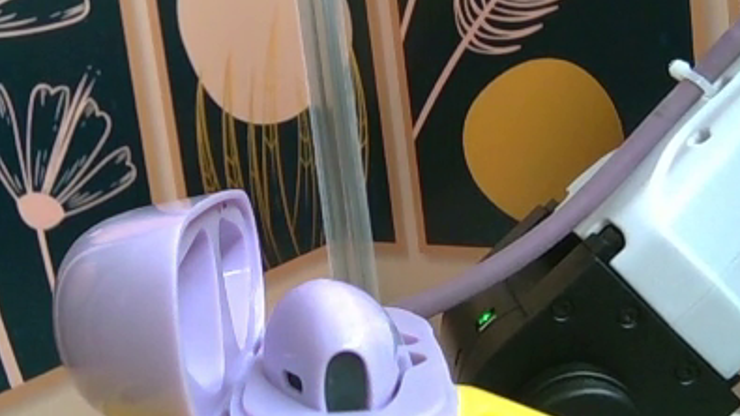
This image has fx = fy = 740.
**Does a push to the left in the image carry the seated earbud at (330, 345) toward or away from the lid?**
toward

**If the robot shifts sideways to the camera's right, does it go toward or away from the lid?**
away from

